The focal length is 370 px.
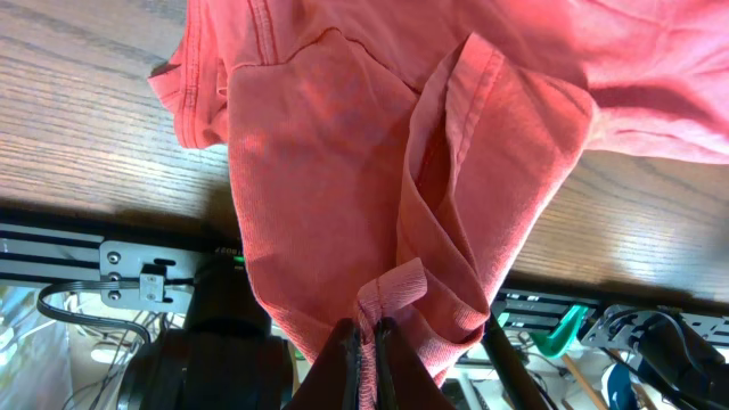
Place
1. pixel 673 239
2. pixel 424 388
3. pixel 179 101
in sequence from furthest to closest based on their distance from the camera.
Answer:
pixel 673 239 > pixel 179 101 > pixel 424 388

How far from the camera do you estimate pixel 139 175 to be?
0.907 ft

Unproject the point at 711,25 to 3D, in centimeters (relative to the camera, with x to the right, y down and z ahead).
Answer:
(26.2, -13.7, 28.0)

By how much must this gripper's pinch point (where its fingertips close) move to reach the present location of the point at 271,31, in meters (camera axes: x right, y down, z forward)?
(-0.059, -0.143, 0.135)

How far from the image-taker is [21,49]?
0.734ft

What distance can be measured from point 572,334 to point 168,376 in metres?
0.40

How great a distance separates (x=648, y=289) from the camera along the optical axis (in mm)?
459

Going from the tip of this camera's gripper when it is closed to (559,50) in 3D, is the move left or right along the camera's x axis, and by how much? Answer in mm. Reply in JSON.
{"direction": "right", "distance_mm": 144}

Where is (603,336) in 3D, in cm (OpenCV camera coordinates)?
(28.3, 15.7, 44.1)

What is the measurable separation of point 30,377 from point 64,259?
46.75 inches

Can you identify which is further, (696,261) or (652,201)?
(696,261)

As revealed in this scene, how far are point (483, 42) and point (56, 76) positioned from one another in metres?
0.28

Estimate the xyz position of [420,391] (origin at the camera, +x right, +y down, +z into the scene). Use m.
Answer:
(0.009, 0.030, 0.059)

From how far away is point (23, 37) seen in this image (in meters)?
0.22

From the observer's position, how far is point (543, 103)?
0.838 ft

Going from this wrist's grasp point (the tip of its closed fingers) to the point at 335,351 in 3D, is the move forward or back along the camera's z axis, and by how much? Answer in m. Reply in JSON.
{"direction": "back", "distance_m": 0.022}

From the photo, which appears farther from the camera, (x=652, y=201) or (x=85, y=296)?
(x=652, y=201)

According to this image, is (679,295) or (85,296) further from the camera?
(679,295)

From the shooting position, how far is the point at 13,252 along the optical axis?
268mm

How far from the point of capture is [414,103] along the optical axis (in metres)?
0.25

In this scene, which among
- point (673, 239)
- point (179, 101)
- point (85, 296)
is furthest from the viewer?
point (673, 239)

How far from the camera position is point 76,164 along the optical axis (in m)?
0.26

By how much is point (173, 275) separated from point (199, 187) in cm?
7.3

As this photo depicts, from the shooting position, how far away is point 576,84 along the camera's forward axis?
0.28m

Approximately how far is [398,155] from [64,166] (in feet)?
0.79

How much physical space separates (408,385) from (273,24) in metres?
0.23

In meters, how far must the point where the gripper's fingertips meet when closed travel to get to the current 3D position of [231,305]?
0.22
